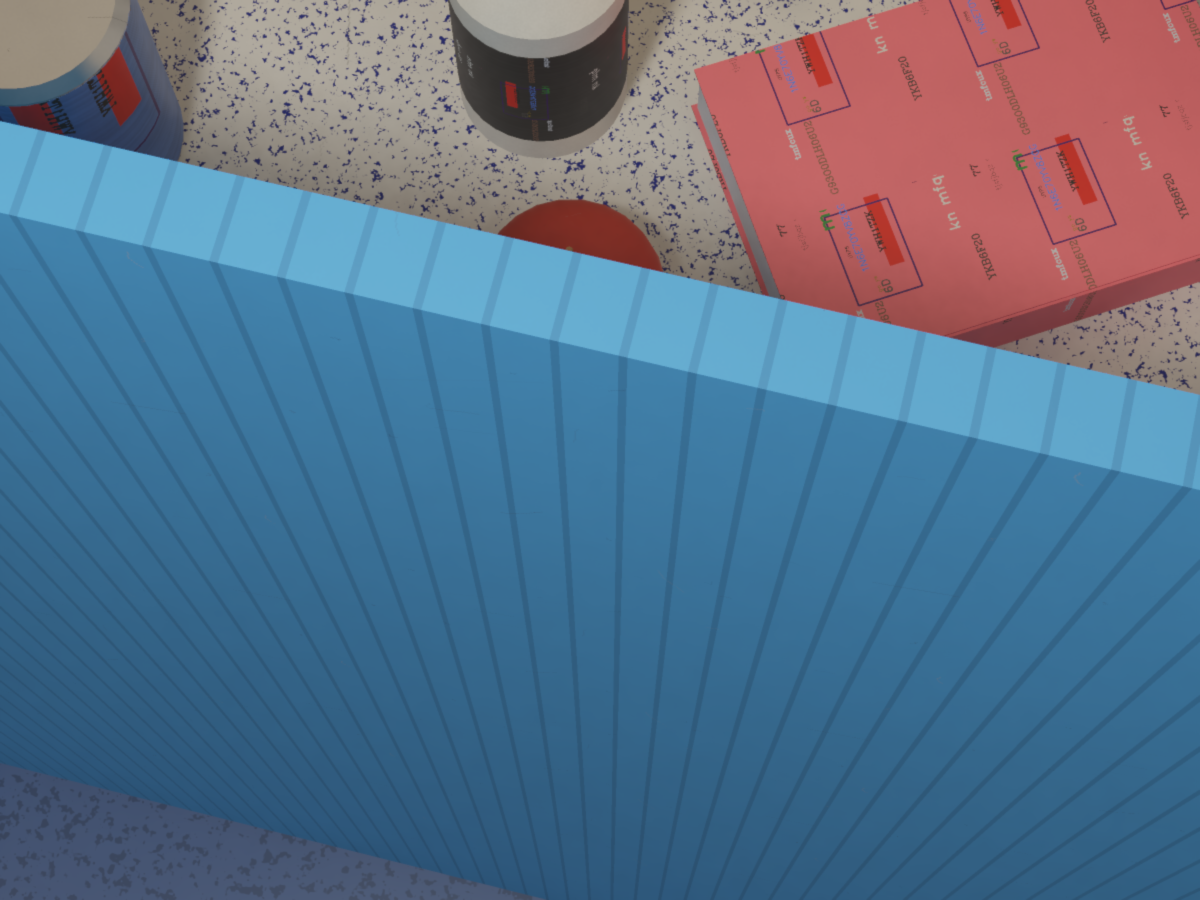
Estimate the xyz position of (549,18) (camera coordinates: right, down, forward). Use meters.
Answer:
(-0.017, -0.146, 0.766)

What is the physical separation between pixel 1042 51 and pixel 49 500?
0.394 m

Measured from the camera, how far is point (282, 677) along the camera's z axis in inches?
36.95

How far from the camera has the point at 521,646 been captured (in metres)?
0.763

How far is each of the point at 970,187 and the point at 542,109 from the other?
158mm

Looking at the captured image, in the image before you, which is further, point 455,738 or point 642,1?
point 455,738

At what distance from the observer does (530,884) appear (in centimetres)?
145.3

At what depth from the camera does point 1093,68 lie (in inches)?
32.98

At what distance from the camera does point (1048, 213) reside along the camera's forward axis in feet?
2.691

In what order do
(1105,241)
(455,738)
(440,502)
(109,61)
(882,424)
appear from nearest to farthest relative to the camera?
(882,424), (440,502), (109,61), (1105,241), (455,738)

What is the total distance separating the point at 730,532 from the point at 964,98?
1.050 ft

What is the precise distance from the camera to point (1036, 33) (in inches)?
33.15

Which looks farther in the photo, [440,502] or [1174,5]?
[1174,5]

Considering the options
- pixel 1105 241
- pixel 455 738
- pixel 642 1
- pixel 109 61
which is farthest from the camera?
pixel 455 738

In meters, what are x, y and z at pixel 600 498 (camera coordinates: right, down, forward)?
(0.000, 0.012, 0.570)

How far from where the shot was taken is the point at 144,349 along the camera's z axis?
21.43 inches

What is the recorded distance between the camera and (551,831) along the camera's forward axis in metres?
1.187

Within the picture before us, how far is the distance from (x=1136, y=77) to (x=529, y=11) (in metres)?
0.233

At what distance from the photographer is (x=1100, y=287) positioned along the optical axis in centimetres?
81.3

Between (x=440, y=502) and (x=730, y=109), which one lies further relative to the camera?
(x=730, y=109)

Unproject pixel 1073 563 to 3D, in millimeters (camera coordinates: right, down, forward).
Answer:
(109, 26, 524)

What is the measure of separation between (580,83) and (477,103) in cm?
4.9

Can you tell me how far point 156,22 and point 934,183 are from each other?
1.004 feet
